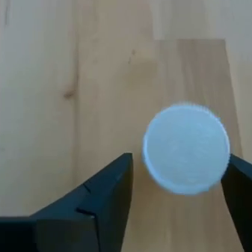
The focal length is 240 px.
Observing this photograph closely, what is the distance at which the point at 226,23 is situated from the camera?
0.141 meters

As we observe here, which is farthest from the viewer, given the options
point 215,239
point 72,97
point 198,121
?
point 72,97

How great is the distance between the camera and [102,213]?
66 mm

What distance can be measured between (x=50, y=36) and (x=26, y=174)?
0.077m

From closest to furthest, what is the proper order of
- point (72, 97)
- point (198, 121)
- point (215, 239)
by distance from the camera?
point (198, 121) → point (215, 239) → point (72, 97)

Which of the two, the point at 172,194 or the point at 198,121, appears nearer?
the point at 198,121

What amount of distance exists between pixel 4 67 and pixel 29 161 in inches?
2.13

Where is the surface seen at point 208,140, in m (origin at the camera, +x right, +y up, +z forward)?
(0.024, -0.004, 0.070)

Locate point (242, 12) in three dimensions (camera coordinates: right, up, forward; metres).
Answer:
(0.071, 0.070, 0.142)

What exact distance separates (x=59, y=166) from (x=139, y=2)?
0.105 metres

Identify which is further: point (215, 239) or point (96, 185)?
point (215, 239)

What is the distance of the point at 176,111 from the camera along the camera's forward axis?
0.236 ft

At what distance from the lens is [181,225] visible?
0.118 metres

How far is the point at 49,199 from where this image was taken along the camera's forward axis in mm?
126

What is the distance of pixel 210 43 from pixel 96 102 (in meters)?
0.074

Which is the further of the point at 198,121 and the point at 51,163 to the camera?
the point at 51,163

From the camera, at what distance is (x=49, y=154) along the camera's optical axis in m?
0.131

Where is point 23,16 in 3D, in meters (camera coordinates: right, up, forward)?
(-0.058, 0.063, 0.150)

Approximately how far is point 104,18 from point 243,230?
13.1 centimetres

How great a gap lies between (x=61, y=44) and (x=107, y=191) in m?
0.102

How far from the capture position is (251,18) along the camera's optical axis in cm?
14.1

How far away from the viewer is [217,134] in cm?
6.9

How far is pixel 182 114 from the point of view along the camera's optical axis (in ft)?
0.234
